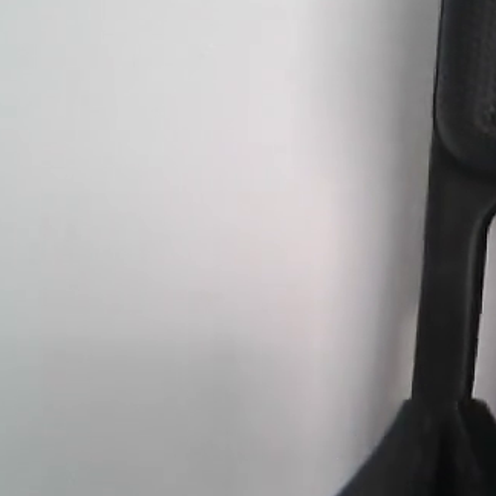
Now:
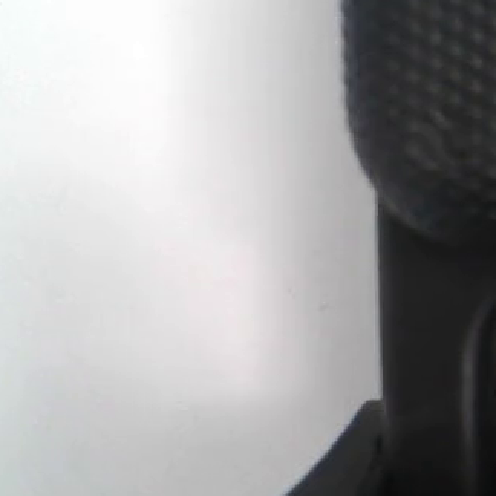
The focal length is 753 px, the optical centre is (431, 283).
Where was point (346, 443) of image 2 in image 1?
on the gripper
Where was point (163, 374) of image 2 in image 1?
out of view
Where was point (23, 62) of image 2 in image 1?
out of view
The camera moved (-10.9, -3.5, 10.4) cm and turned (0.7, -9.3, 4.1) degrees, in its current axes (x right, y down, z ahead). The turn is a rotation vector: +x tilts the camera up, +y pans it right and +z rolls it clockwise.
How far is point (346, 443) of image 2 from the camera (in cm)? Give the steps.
In image 1: it moves with the camera, so can't triangulate
Depth ≈ 9.9 cm
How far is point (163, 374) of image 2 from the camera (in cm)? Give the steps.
In image 1: out of view, so can't triangulate
Depth ≈ 13.4 cm
